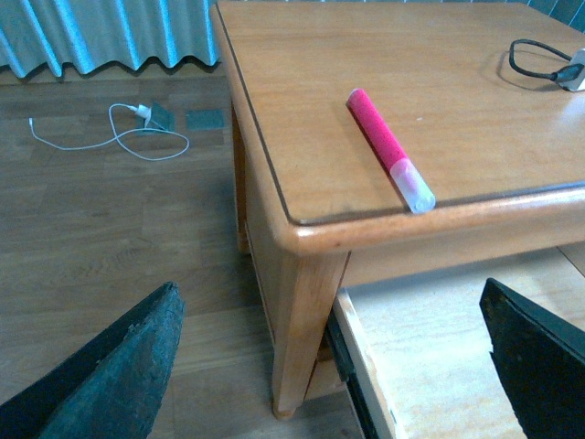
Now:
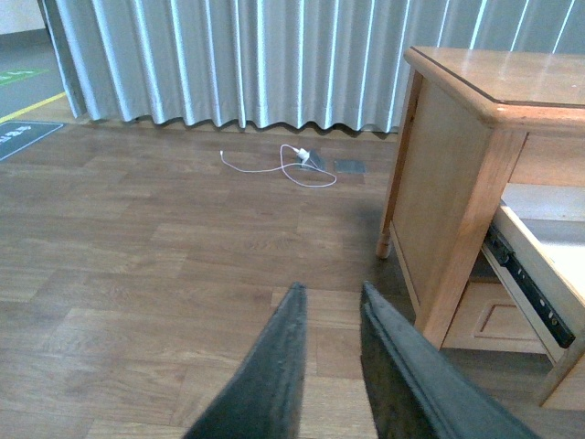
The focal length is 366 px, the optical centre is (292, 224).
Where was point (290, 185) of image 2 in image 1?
[130, 161]
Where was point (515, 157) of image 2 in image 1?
[342, 268]
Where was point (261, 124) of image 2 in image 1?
[84, 69]
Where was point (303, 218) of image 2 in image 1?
[148, 211]
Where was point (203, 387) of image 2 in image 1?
out of view
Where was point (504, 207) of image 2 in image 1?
[342, 299]
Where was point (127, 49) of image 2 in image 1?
out of view
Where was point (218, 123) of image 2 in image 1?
[20, 73]
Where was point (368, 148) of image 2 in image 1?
[227, 89]
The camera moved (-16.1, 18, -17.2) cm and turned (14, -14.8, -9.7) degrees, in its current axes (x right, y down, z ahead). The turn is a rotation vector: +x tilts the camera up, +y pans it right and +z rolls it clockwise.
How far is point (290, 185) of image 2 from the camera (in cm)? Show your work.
In image 1: (130, 161)
Lens distortion: small
With the camera's turn undone = (130, 161) rotated by (-14, 14.8, 9.7) degrees = (240, 236)
Shift in y = 236 - 185 = 51 px
Pixels from centre = 236 - 224 = 12 px
Depth = (focal length * move down - pixels from centre * move ahead) / shift = (366 * 18 - 12 * (-17.2)) / 51 = (6588 - (-206.4)) / 51 = 6794.4 / 51 = 133.2 cm
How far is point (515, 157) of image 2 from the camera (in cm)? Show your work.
In image 1: (342, 268)
Lens distortion: small
With the camera's turn undone = (342, 268) rotated by (-14, 14.8, 9.7) degrees = (433, 388)
Shift in y = 388 - 157 = 231 px
Pixels from centre = 388 - 224 = 164 px
Depth = (focal length * move down - pixels from centre * move ahead) / shift = (366 * 18 - 164 * (-17.2)) / 231 = (6588 - (-2820.8)) / 231 = 9408.8 / 231 = 40.7 cm
